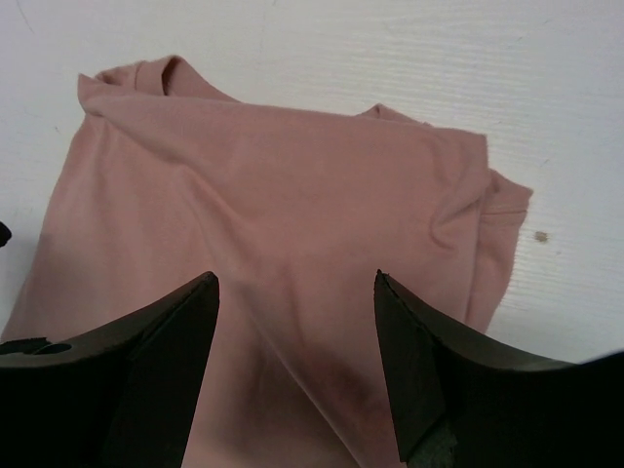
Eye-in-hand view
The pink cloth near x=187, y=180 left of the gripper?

Yes

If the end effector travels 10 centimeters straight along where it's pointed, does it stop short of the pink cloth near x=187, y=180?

No

